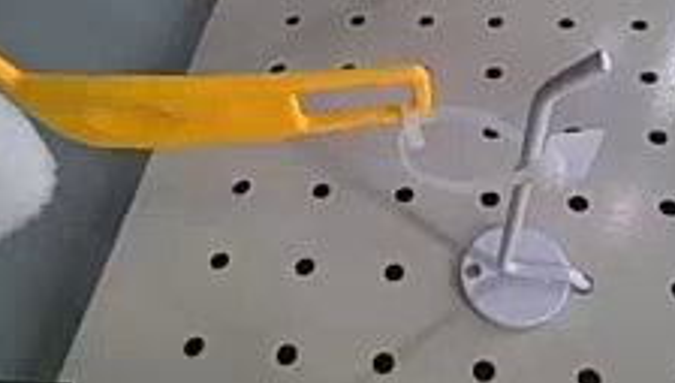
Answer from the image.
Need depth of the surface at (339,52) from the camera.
26.6 cm
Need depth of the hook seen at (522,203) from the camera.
15.8 cm
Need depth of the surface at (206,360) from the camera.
20.2 cm
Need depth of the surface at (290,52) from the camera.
27.0 cm
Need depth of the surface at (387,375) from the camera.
19.0 cm
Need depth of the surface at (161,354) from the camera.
20.5 cm
